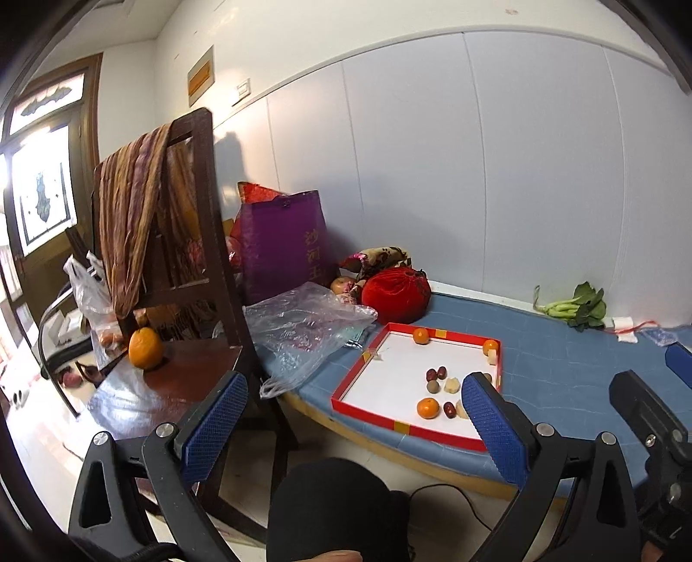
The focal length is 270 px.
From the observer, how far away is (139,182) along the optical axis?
0.383m

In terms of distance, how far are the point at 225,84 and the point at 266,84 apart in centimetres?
35.8

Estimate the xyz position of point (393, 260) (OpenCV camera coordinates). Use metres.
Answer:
(0.115, -0.102, 0.732)

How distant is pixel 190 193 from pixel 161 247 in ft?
0.427

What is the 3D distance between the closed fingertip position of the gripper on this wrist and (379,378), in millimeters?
373

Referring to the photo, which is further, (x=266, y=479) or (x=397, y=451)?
(x=266, y=479)

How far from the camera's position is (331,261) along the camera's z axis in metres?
0.772

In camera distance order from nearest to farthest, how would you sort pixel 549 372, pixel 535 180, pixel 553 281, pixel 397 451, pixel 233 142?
pixel 397 451
pixel 549 372
pixel 535 180
pixel 553 281
pixel 233 142

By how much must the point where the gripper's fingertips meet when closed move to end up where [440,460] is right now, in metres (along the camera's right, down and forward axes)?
(0.131, 0.209, 0.196)

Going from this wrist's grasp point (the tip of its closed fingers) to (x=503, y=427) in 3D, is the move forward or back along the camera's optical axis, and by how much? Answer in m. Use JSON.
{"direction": "back", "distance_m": 0.060}

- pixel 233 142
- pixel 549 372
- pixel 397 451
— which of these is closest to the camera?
pixel 397 451

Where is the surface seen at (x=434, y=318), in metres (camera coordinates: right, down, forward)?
(0.205, 0.054, 0.640)

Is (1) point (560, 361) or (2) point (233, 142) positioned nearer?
(1) point (560, 361)

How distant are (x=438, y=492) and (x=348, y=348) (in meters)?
0.472

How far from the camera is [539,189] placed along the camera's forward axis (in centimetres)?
48.8

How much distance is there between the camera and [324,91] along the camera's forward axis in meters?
0.677

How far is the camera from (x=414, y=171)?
0.666 meters

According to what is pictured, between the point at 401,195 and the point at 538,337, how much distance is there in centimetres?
53.4

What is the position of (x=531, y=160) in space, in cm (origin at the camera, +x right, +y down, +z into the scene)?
(42.8, -32.7, 46.7)

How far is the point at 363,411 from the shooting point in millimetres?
381

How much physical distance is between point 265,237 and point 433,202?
45.6 cm

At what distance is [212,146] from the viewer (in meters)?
0.396

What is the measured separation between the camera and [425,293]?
63.8cm

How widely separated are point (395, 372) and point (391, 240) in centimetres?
45.7

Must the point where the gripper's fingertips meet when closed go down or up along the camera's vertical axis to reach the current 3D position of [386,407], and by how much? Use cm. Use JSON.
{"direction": "down", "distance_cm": 14.9}

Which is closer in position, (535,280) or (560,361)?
(560,361)

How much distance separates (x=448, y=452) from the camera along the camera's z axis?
32.4 centimetres
